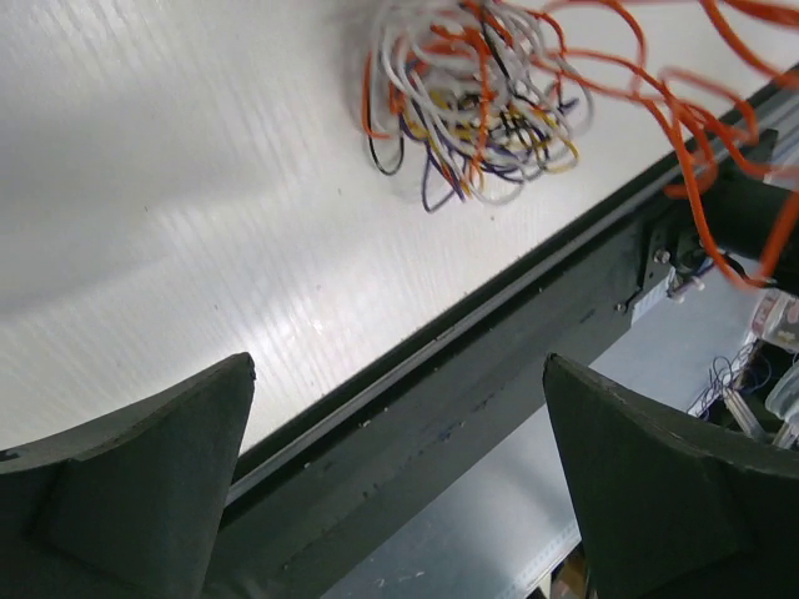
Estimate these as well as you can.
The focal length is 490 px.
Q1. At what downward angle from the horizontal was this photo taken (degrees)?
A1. 43

